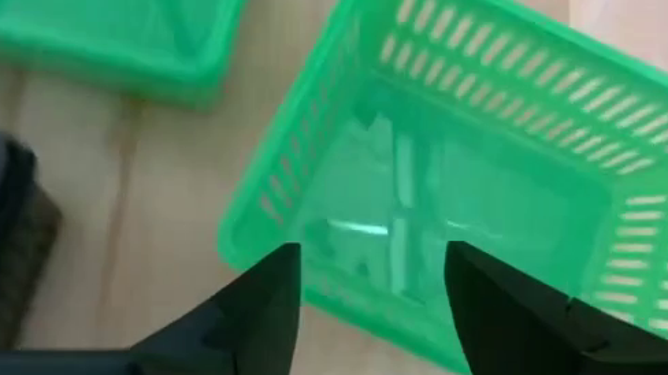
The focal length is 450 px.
How much distance separates the camera from the point at [455, 253]? Answer in millimeters. Roughly is fine. 100
For my depth test, please say which of the point at [23, 252] and the point at [550, 8] is the farther object. point at [550, 8]
Work out how far the point at [616, 181] is from the camera's viewpoint. Answer in millimeters. Roughly is fine. 188
Distance from camera to the point at [58, 121]: does it exceed 100 millimetres? (yes/no) yes
Compute the depth of the point at [326, 185] in camera coordinates. Answer in millimeters. Roughly is fine. 179
Work out how far the point at [590, 204] is from the camera's viewpoint. Answer in millimeters. Roughly is fine. 188
